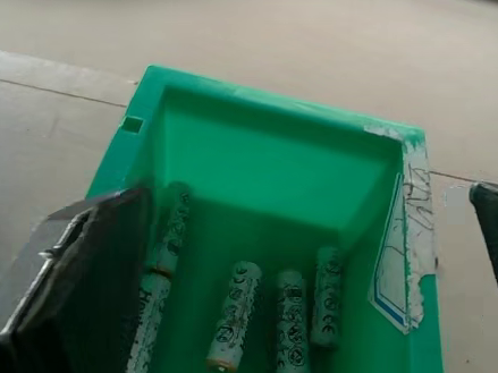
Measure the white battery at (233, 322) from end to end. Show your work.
Real size ≈ 4.3 cm
Endpoints: (220, 371), (251, 263)
Apparent size = sqrt((251 - 220)^2 + (371 - 263)^2) = 112 px
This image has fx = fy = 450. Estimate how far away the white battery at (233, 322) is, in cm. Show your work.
Distance from the camera = focal length * real size / apparent size = 450 * 4.3 / 112 = 17.3 cm
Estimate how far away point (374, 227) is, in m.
0.18
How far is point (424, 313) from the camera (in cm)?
13.0
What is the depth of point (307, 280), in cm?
20.4
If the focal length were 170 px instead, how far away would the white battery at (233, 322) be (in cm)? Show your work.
Distance from the camera = focal length * real size / apparent size = 170 * 4.3 / 112 = 6.5 cm
